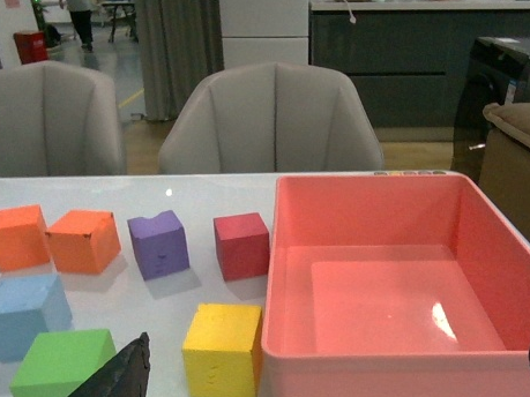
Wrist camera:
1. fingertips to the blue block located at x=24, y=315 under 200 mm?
no
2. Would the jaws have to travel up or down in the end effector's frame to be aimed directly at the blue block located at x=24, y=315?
down
